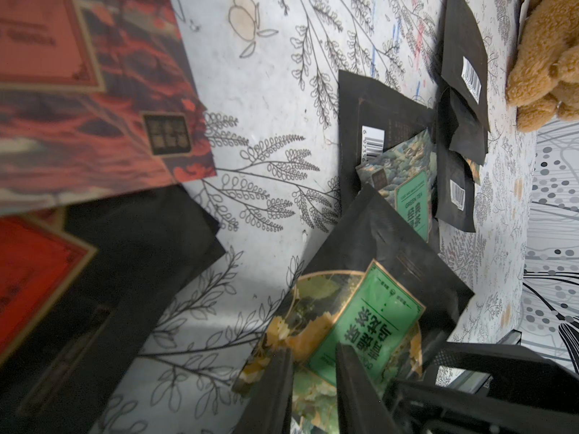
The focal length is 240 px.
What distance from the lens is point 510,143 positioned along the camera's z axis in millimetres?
329

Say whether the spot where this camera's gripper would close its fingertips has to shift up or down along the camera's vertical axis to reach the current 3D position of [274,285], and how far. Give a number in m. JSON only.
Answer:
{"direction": "up", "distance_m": 0.026}

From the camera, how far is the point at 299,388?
3.90 inches

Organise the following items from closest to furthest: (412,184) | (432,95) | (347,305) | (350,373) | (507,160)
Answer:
(350,373), (347,305), (412,184), (432,95), (507,160)

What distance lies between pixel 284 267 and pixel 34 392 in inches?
2.64

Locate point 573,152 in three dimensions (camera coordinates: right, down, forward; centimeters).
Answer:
(62.6, -13.5, 48.7)

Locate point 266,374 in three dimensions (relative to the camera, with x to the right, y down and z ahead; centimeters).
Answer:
(-0.7, 4.6, 7.6)

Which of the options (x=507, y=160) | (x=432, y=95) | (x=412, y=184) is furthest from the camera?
(x=507, y=160)

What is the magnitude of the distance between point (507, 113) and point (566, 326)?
18.82 inches

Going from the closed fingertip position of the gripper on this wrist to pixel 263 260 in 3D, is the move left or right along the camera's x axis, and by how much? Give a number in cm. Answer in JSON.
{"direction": "left", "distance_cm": 1.8}

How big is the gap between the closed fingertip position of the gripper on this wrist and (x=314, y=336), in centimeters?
0.8

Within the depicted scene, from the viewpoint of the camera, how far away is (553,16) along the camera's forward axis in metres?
0.268

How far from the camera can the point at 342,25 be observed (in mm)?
110

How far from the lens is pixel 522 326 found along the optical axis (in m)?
0.516

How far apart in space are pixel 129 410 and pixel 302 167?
8.9 centimetres

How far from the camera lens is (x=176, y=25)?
2.61 inches

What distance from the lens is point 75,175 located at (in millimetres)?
50

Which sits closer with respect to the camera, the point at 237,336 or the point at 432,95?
the point at 237,336

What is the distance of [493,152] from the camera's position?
0.916ft

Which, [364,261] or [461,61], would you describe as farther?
[461,61]

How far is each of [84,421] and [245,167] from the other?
69 millimetres

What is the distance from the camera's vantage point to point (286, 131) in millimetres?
95

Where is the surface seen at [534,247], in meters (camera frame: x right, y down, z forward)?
(0.568, 0.067, 0.518)

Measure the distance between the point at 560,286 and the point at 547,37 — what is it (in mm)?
490

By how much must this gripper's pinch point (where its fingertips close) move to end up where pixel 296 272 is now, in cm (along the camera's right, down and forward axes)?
(-0.5, -2.9, 0.7)

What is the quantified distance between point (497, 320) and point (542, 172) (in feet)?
1.334

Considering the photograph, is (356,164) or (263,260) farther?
(356,164)
